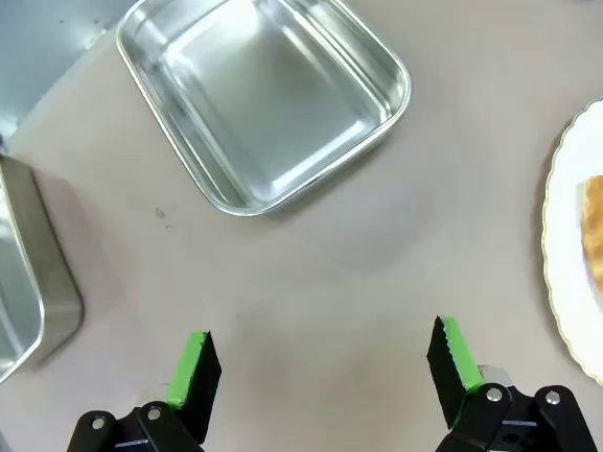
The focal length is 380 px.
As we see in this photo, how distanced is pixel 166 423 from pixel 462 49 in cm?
27.9

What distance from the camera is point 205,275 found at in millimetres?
248

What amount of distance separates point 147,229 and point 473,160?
23.0cm

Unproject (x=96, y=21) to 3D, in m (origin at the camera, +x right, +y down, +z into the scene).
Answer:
(-0.926, -0.942, 1.376)

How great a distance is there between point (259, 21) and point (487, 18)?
17.5 centimetres

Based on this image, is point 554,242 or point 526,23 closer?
point 554,242

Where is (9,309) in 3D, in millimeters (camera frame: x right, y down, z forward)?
(-274, 77, 276)

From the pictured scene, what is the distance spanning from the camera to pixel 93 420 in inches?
3.31

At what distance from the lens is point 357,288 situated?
23.2 cm

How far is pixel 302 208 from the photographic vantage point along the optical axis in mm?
242

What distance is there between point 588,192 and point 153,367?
32.2 cm

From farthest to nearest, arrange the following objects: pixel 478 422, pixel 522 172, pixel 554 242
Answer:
pixel 522 172, pixel 554 242, pixel 478 422

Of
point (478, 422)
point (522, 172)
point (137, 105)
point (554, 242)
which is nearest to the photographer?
point (478, 422)

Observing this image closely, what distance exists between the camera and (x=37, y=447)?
260 millimetres

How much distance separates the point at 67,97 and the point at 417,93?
0.294 m

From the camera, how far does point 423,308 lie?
224 millimetres

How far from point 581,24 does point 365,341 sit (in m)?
0.312

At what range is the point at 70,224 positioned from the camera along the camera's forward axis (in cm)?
26.9

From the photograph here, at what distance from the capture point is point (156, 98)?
0.215m

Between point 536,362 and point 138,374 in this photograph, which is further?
point 138,374

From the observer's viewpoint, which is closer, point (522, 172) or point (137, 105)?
point (522, 172)

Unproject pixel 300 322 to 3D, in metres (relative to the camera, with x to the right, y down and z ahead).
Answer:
(-0.001, 0.061, 0.235)

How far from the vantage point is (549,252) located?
0.661 ft
